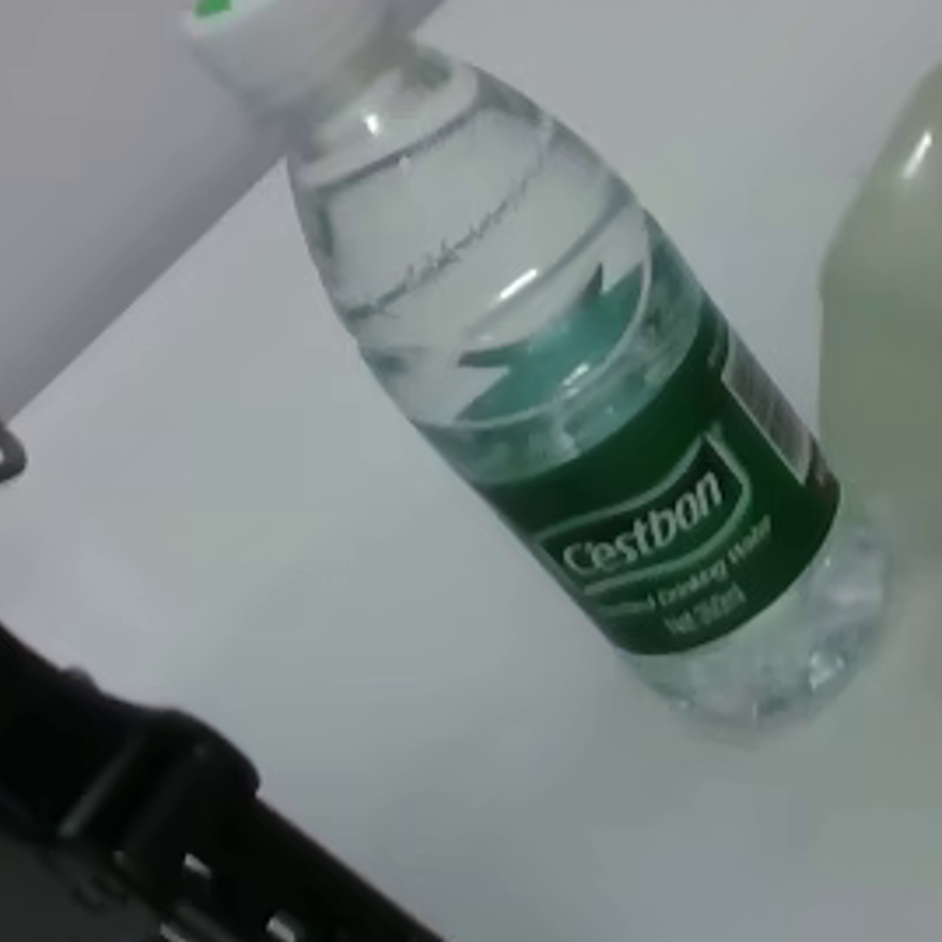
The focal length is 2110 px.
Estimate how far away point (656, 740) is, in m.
0.45
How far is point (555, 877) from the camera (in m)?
0.44
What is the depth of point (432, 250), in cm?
36.5
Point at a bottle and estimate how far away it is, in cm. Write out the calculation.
Position in the image: (555, 379)
Edges: (410, 420), (658, 225)
Size in pixels = √((658 − 410)² + (420 − 225)²) = 315 px
Actual size ≈ 5.8 cm
Distance = focal length × actual size / size in pixels = 2110 × 5.8 / 315 = 38.9 cm
